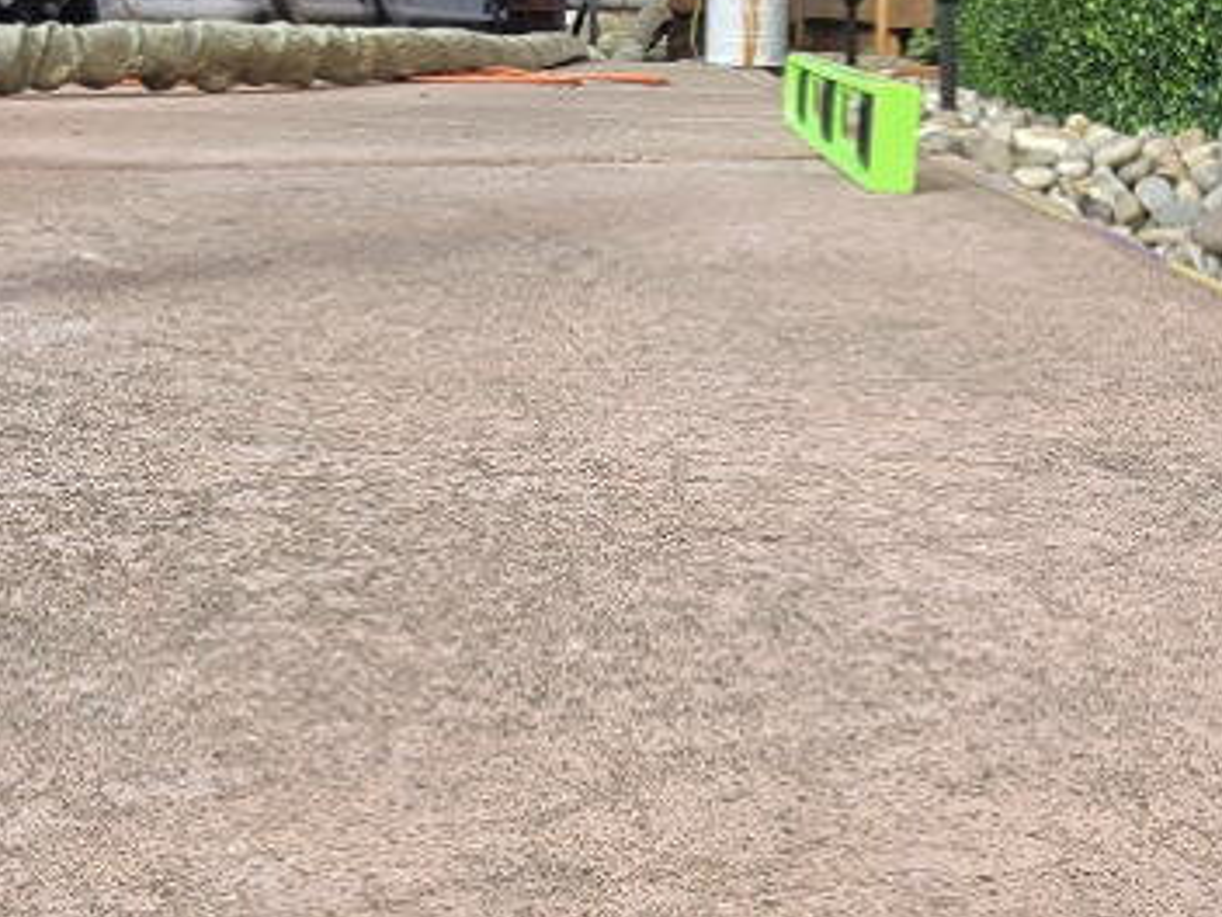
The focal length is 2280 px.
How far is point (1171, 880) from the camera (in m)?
0.600
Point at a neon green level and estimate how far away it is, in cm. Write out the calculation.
Position in the image: (855, 119)
Edges: (786, 64), (918, 171)
Size in pixels = sqrt((918 - 786)^2 + (171 - 64)^2) = 170 px
Actual size ≈ 10.0 cm
Distance from the camera = focal length * actual size / size in pixels = 2280 * 10.0 / 170 = 134.1 cm
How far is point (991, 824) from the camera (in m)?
0.614
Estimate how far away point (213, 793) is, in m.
0.619
